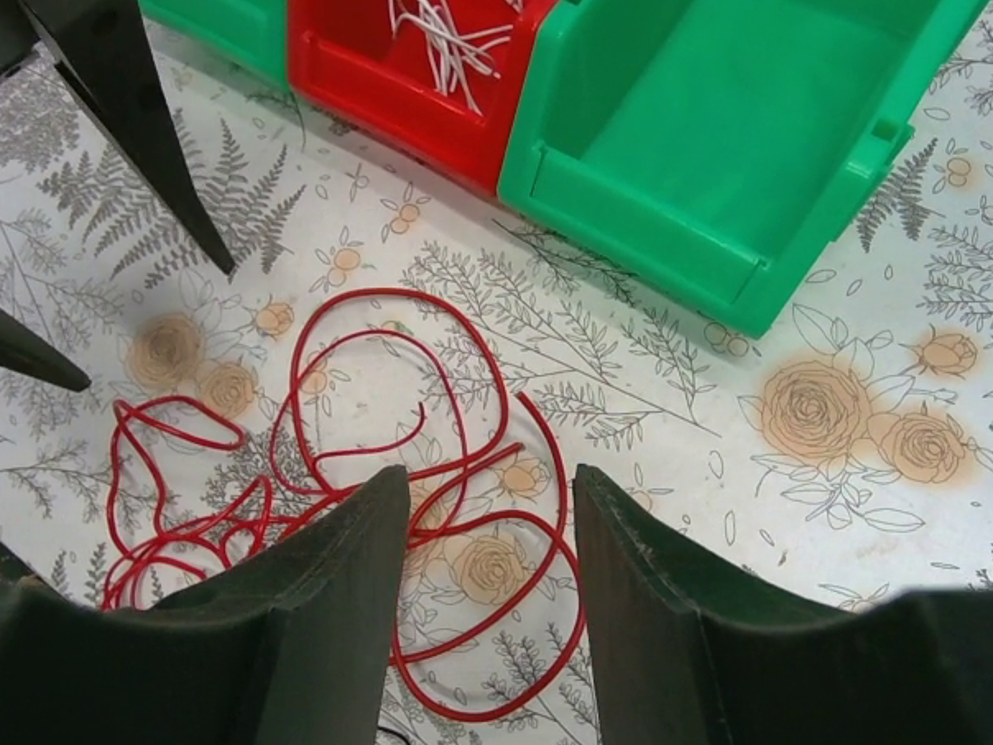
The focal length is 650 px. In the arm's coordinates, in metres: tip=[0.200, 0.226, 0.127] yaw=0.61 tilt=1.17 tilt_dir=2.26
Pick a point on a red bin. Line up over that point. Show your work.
Red bin: at (360, 71)
Spot straight below the gripper: (542, 530)
Offset right in the picture ≈ -0.070 m
Offset up in the picture ≈ 0.190 m
Picture right, in the arm's axes = (cos(yaw), sin(yaw)) = (cos(0.61), sin(0.61)) = (0.820, 0.573)
Picture up, in the arm's axes = (-sin(yaw), cos(yaw)) = (-0.573, 0.820)
Move = offset right × picture right + offset up × picture up = -0.070 × (0.820, 0.573) + 0.190 × (-0.573, 0.820) = (-0.166, 0.116) m
Goal = tip + move = (0.200, 0.226) + (-0.166, 0.116) = (0.034, 0.342) m
Length of the move = √((-0.166)² + 0.116²) = 0.203 m
Lined up before the move (within 0.02 m)? 0.203 ≥ 0.02, so no
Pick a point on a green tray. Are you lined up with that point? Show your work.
Green tray: at (701, 138)
Spot straight below the gripper: (542, 530)
Offset right in the picture ≈ 0.075 m
Offset up in the picture ≈ 0.171 m
Picture right, in the arm's axes = (cos(yaw), sin(yaw)) = (cos(0.61), sin(0.61)) = (0.820, 0.573)
Picture up, in the arm's axes = (-sin(yaw), cos(yaw)) = (-0.573, 0.820)
Move = offset right × picture right + offset up × picture up = 0.075 × (0.820, 0.573) + 0.171 × (-0.573, 0.820) = (-0.036, 0.183) m
Goal = tip + move = (0.200, 0.226) + (-0.036, 0.183) = (0.164, 0.409) m
Length of the move = √((-0.036)² + 0.183²) = 0.187 m
Lined up (within 0.02 m)? 0.187 ≥ 0.02, so no
